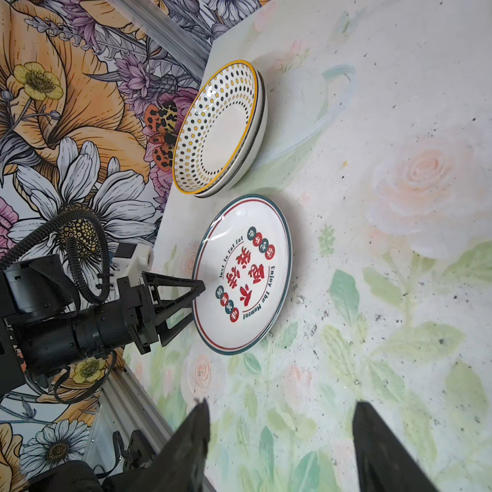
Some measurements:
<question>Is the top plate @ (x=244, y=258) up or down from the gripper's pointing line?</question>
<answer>Down.</answer>
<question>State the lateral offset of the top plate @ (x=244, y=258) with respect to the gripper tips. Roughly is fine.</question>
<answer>Left 5 cm.</answer>
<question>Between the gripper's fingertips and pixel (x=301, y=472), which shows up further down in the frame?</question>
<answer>Pixel (x=301, y=472).</answer>
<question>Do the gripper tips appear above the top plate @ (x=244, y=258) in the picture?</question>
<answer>No.</answer>
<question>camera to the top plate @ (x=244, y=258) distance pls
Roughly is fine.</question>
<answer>38 cm.</answer>
